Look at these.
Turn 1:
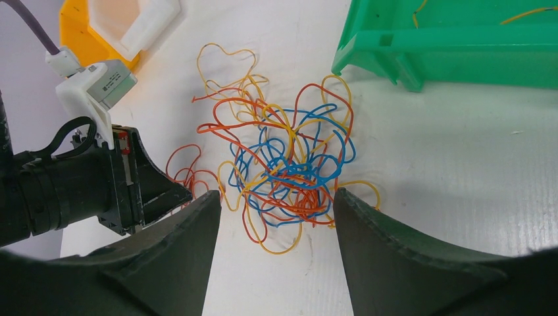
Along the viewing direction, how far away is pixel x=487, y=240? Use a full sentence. From where the picture was taken, pixel x=487, y=240 is about 17.5 centimetres away.
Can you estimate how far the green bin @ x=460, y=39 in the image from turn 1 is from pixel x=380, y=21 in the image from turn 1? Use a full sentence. The vector from pixel x=380, y=21 in the image from turn 1 to the green bin @ x=460, y=39 in the image from turn 1 has a length of 9.1 centimetres.
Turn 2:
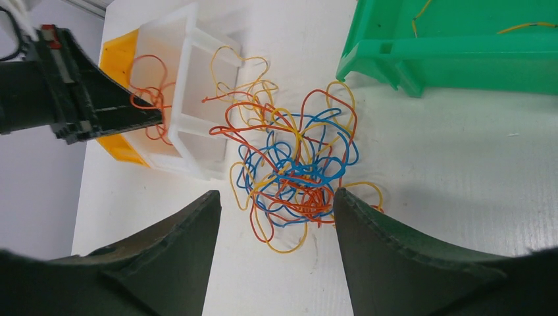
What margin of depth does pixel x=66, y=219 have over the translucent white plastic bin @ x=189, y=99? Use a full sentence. Subtracting the depth of the translucent white plastic bin @ x=189, y=99 from that of pixel x=66, y=219 gives 34.8 centimetres.
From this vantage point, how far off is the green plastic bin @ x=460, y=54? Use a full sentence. The camera's distance to the green plastic bin @ x=460, y=54 comes out to 13.6 centimetres.
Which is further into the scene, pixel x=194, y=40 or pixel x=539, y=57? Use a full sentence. Of the pair pixel x=194, y=40 and pixel x=539, y=57, the one farther out is pixel x=194, y=40.
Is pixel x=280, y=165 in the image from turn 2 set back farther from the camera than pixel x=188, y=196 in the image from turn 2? no
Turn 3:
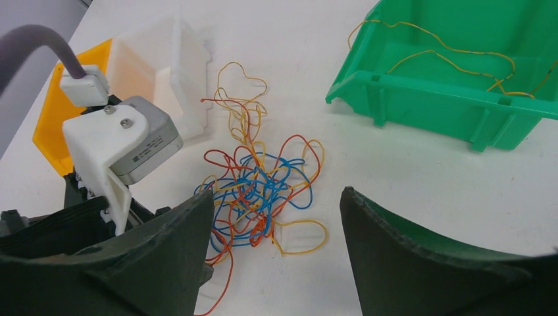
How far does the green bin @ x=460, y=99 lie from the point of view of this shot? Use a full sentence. Looking through the camera, the green bin @ x=460, y=99 is about 19.8 centimetres away.
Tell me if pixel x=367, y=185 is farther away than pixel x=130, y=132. yes
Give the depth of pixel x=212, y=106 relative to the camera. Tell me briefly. Pixel x=212, y=106 sits 39.6 centimetres from the camera.
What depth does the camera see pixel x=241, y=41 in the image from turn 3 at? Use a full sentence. As far as I can tell, pixel x=241, y=41 in the image from turn 3 is 42.8 centimetres from the camera.
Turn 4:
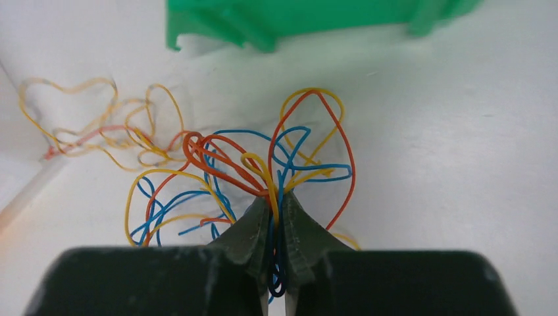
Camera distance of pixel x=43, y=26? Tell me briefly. Pixel x=43, y=26 sits 24.5 centimetres from the camera.
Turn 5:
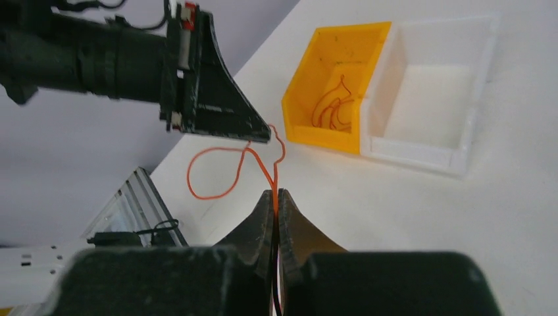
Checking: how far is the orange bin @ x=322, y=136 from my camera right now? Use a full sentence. Relative to the camera, the orange bin @ x=322, y=136 sits at a depth of 39.8 centimetres.
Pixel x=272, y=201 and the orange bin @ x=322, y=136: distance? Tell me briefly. Straight-line distance, pixel x=272, y=201 to the orange bin @ x=322, y=136: 28.9 centimetres.
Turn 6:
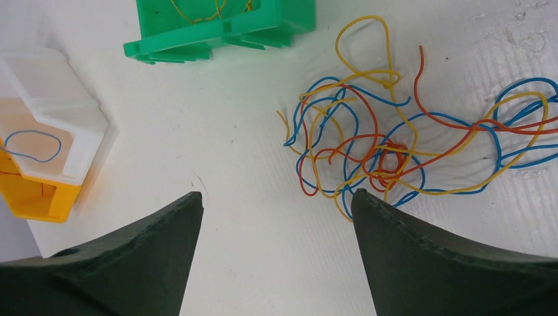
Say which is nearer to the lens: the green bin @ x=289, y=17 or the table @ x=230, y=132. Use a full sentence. Measured from the camera, the closer of the green bin @ x=289, y=17 and the table @ x=230, y=132 is the green bin.
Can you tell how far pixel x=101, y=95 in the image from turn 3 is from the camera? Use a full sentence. Pixel x=101, y=95 in the image from turn 3 sits 16.5 centimetres from the camera.
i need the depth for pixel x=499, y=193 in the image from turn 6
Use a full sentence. Pixel x=499, y=193 in the image from turn 6 sits 19.0 centimetres from the camera.
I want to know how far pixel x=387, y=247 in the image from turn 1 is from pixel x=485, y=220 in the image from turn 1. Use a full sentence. The distance of pixel x=387, y=247 in the image from turn 1 from pixel x=485, y=220 in the image from turn 1 is about 14.2 centimetres.
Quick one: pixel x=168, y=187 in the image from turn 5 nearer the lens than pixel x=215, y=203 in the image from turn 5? no
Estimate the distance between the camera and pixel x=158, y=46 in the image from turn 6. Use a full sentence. Measured from the camera, pixel x=158, y=46 in the image from turn 6 is 20.6 centimetres away.
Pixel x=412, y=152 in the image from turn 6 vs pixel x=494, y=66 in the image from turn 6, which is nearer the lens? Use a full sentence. Of pixel x=494, y=66 in the image from turn 6 and pixel x=412, y=152 in the image from turn 6, the one nearer the lens is pixel x=494, y=66 in the image from turn 6.
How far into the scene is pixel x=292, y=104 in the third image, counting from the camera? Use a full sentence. In camera coordinates, pixel x=292, y=104 in the third image has a depth of 34.9 centimetres.
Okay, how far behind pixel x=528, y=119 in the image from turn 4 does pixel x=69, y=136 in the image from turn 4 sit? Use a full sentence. Pixel x=69, y=136 in the image from turn 4 sits deeper in the scene than pixel x=528, y=119 in the image from turn 4, by 10.3 centimetres.
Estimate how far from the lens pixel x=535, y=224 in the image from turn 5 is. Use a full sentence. The z-distance from the camera to pixel x=535, y=224 in the image from turn 5 is 27.3 centimetres.
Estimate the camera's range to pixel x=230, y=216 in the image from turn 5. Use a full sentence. As far as I can tell, pixel x=230, y=216 in the image from turn 5 is 47.3 centimetres from the camera.
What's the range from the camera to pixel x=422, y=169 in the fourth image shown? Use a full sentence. Pixel x=422, y=169 in the fourth image shown is at a depth of 16.2 centimetres.
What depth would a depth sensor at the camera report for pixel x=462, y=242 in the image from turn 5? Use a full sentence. From where the picture was taken, pixel x=462, y=242 in the image from turn 5 is about 29.8 centimetres away.
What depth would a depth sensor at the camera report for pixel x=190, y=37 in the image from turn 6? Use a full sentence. The camera depth at pixel x=190, y=37 in the image from turn 6 is 18.9 centimetres.
